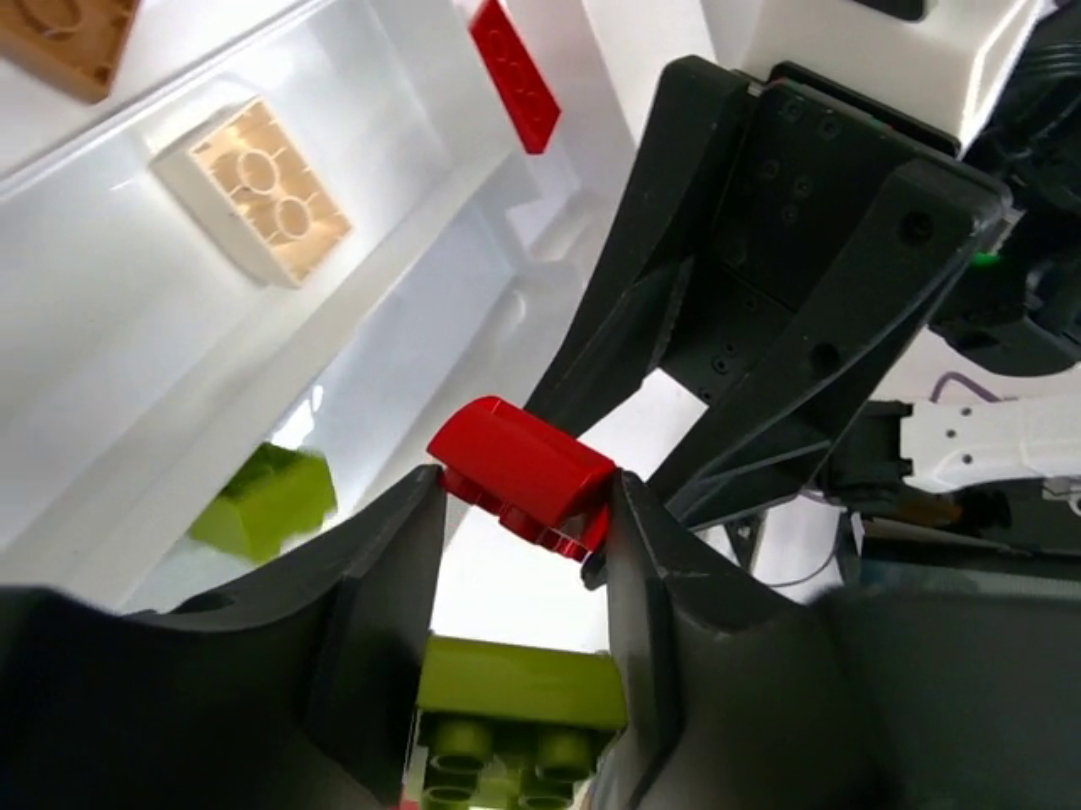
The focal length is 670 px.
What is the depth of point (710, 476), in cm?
16.8
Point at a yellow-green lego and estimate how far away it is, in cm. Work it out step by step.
Position in the image: (512, 706)
Endpoints: (417, 721), (610, 743)
Apparent span = √((610 − 417)² + (743 − 721)²) = 194 px
True span ≈ 2.9 cm
Depth = focal length × true span / apparent span = 670 × 2.9 / 194 = 10.0 cm
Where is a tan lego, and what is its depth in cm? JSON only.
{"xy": [254, 169], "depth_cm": 19.2}
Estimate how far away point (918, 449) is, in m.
0.508
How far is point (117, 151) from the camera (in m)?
0.181
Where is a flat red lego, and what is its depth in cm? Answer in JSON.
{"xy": [516, 76], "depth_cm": 30.2}
